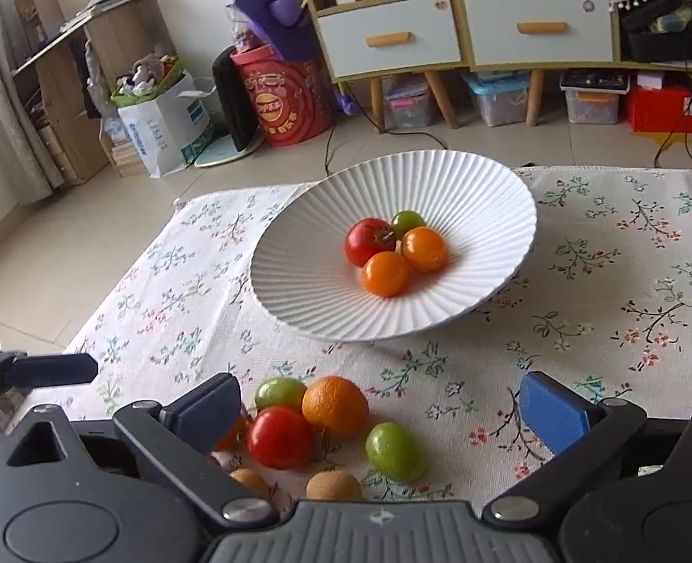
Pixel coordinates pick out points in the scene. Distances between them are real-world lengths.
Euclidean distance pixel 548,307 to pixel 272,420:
0.184 meters
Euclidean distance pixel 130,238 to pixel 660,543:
1.472 meters
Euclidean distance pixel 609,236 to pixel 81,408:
0.449 meters
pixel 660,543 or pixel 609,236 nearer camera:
pixel 660,543
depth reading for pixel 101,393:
0.337 meters
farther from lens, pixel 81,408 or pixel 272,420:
pixel 81,408
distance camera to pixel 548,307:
0.273 meters
